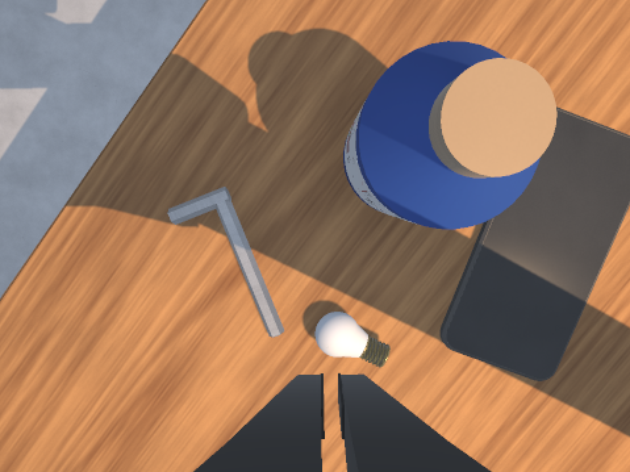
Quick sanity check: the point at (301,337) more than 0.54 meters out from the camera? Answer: no
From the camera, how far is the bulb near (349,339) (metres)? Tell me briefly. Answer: Around 0.240 meters.
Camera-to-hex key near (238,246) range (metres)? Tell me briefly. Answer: Estimated at 0.250 meters.
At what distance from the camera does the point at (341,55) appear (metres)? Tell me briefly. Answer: Somewhere near 0.248 meters.
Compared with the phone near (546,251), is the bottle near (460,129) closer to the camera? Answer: yes
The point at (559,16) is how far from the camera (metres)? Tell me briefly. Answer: Somewhere near 0.245 meters.
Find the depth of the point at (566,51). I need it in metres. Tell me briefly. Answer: The camera is 0.247 meters from the point at (566,51).
